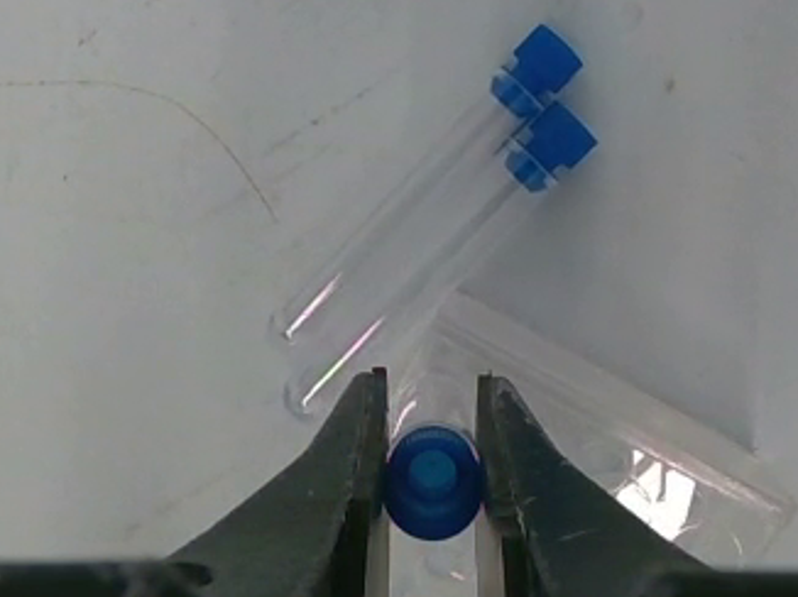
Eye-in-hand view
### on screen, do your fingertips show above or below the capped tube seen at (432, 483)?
Above.

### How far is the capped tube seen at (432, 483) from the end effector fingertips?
About 3 centimeters.

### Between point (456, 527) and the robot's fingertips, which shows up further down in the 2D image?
Point (456, 527).

